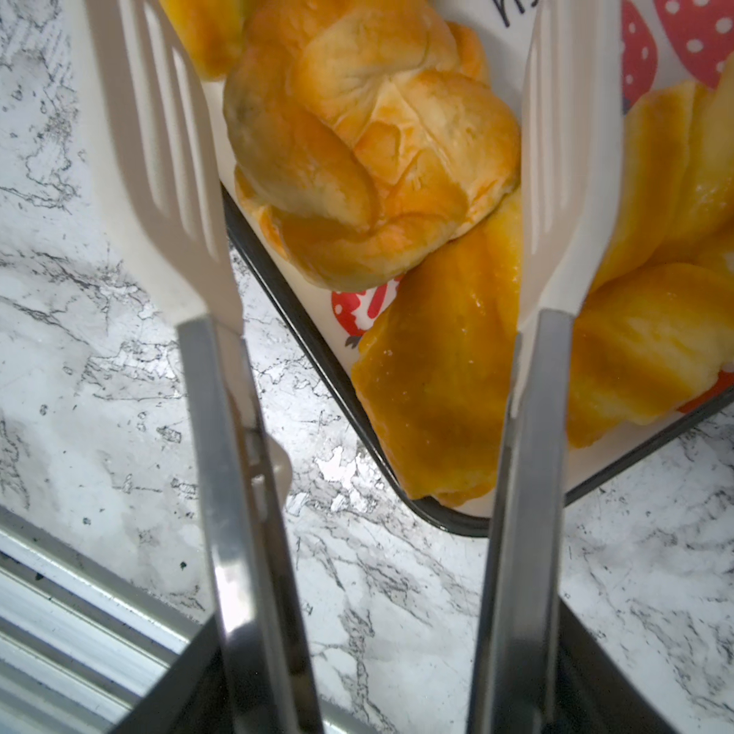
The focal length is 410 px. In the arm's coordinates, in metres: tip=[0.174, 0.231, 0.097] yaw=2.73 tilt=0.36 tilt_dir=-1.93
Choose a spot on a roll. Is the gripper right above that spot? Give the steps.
Roll: pixel (367, 145)
Where the gripper would land: (395, 491)
Gap right in the image ≈ -0.008 m
Gap up in the image ≈ 0.105 m
Image right, in the arm's axes = (cos(yaw), sin(yaw)) = (cos(2.73), sin(2.73)) = (-0.916, 0.400)
Image up, in the arm's axes = (-sin(yaw), cos(yaw)) = (-0.400, -0.916)
Move = gap right × image right + gap up × image up = -0.008 × (-0.916, 0.400) + 0.105 × (-0.400, -0.916) = (-0.035, -0.099) m
Target = tip + move = (0.174, 0.231) + (-0.035, -0.099) = (0.139, 0.132) m
Distance to move = √((-0.035)² + (-0.099)²) = 0.105 m
Lined up (within 0.02 m)? 0.105 ≥ 0.02, so no
